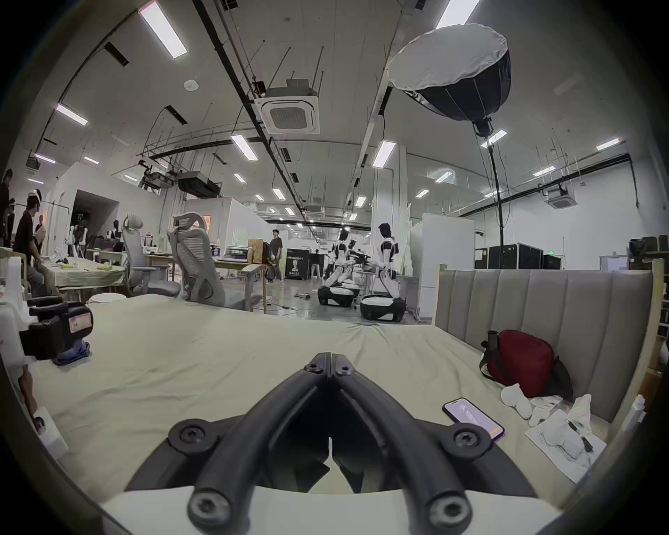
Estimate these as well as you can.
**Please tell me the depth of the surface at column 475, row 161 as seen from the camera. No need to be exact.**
537 cm

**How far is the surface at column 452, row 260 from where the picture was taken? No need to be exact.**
286 cm

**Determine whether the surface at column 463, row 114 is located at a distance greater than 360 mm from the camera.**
yes

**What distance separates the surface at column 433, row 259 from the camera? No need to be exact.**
292 cm

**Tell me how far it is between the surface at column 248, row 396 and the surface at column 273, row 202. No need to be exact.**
861 cm

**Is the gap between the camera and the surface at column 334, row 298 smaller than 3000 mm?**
no

